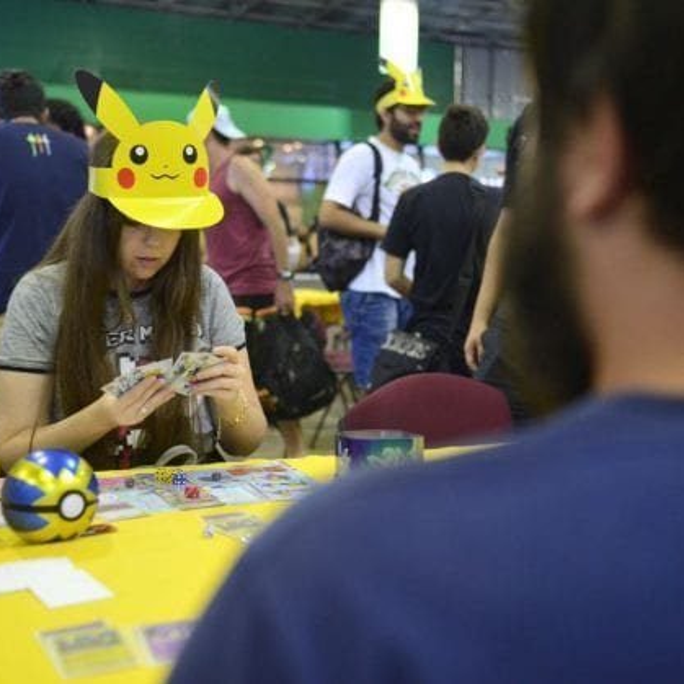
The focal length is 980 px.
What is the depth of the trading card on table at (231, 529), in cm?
152.0
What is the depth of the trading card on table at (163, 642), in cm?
108.6
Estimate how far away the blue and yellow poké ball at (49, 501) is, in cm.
141.2
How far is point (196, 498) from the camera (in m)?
1.672
